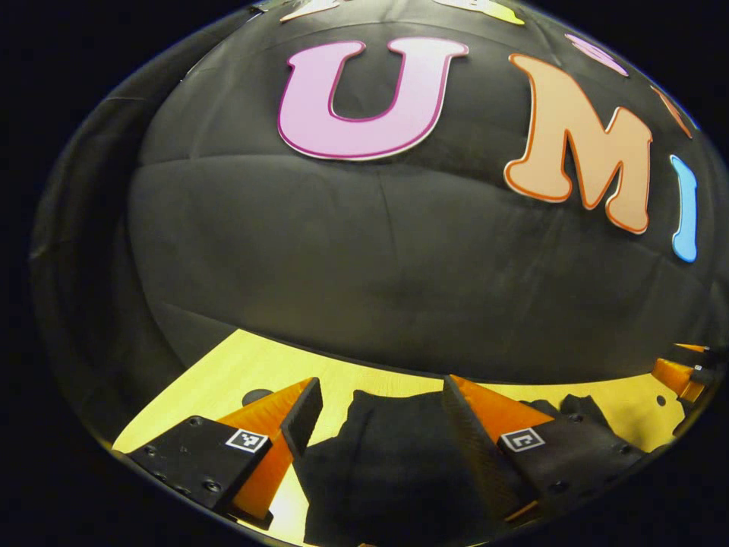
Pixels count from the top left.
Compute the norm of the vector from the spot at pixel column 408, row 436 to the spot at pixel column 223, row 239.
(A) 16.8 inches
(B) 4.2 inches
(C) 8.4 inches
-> (A) 16.8 inches
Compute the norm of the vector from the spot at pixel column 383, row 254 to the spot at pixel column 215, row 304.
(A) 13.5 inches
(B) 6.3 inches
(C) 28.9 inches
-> (A) 13.5 inches
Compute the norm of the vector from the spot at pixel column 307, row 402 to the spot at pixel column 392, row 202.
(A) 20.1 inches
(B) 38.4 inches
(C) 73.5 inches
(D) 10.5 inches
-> (D) 10.5 inches
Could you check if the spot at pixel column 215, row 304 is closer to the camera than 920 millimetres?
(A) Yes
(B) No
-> (A) Yes
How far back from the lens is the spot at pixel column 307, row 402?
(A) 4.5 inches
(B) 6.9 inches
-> (A) 4.5 inches
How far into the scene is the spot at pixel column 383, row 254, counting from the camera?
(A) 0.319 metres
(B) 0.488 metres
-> (A) 0.319 metres
